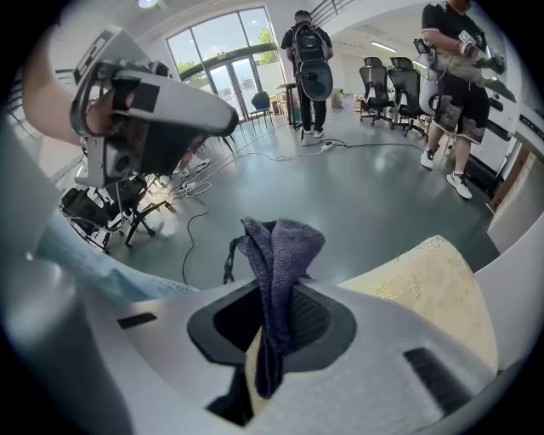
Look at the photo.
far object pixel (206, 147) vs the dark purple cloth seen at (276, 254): pixel (206, 147)
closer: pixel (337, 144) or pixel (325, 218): pixel (325, 218)
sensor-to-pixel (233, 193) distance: 102.7 centimeters
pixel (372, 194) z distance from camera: 68.4 centimeters
